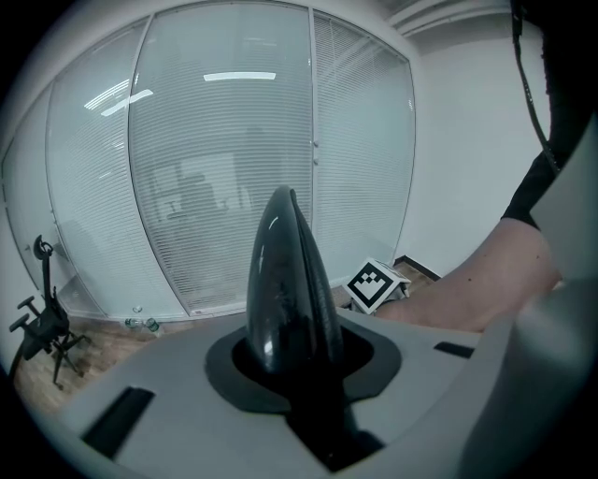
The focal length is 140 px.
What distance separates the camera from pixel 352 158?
0.94m

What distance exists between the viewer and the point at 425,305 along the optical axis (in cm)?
107.7

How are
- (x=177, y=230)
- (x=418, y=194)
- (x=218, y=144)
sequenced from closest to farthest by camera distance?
(x=218, y=144) → (x=177, y=230) → (x=418, y=194)

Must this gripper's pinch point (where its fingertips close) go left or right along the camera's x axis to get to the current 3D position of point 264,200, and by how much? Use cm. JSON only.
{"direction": "left", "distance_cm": 22.7}

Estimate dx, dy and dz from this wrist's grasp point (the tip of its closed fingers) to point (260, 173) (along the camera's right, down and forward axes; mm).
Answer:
(-243, -449, 672)

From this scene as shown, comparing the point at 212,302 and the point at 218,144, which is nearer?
the point at 218,144

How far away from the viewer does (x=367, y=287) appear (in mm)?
190

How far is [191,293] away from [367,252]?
1663mm

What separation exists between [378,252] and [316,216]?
0.96 m

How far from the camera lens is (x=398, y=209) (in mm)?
1347

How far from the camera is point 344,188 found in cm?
100.7

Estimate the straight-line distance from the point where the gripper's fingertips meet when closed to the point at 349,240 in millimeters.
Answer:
1207

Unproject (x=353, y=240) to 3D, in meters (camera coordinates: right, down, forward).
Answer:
(0.496, 0.011, 1.250)

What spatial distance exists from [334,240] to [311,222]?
0.926 feet

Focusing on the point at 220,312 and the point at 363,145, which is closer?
the point at 363,145

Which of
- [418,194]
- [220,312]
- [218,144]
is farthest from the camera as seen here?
[418,194]

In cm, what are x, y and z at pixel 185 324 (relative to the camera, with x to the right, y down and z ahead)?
(-100.3, 74.3, 93.0)

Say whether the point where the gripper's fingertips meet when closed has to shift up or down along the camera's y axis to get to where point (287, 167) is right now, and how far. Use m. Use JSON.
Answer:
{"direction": "up", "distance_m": 0.500}

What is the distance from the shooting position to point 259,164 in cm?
75.7

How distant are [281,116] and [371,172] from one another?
0.81 m

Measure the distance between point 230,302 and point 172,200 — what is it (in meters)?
0.90

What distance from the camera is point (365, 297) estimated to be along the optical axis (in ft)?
0.60

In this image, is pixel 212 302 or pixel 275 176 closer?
pixel 275 176

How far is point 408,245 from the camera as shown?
63.16 inches

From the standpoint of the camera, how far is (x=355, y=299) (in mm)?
191

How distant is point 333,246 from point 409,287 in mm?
1080

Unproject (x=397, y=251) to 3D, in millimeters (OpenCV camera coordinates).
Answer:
(1279, 150, 1629)
